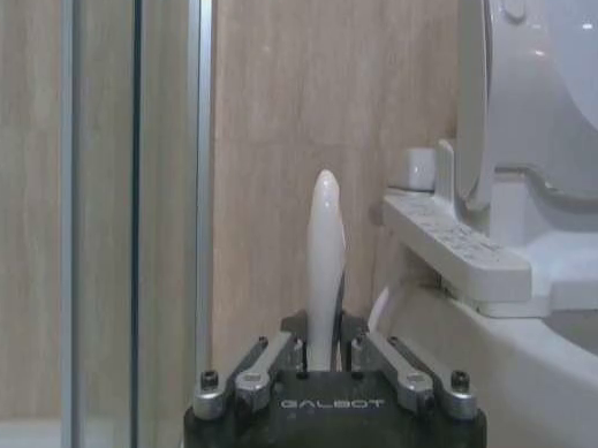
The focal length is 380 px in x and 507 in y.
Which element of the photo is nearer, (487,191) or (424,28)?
(487,191)

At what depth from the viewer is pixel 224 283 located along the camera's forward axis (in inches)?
32.51

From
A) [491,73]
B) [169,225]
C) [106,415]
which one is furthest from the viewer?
[169,225]

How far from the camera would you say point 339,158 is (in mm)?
838

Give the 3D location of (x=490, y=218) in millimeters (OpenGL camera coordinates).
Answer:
(268, 6, -516)

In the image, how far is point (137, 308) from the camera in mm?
436

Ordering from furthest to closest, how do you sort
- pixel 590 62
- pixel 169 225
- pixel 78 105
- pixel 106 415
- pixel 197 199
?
pixel 197 199 > pixel 169 225 > pixel 590 62 > pixel 106 415 > pixel 78 105

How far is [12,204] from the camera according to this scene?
783 mm

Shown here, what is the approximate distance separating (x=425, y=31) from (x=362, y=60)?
160 mm

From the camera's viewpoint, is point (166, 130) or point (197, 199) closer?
point (166, 130)

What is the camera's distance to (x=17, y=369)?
0.806 m

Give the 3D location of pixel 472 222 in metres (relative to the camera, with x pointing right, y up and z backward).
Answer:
(0.251, 0.001, -0.534)

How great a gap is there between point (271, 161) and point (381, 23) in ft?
1.136

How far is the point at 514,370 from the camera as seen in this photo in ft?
1.307

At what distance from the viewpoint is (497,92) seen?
489 millimetres

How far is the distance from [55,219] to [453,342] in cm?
78.4

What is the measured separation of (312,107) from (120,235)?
1.679ft

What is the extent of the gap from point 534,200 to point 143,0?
54.6cm

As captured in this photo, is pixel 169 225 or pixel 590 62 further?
pixel 169 225

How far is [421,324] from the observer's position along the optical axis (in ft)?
1.912

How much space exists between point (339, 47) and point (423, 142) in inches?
9.95

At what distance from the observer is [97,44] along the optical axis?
1.184ft

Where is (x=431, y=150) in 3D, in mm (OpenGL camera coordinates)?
(245, 102, -686)
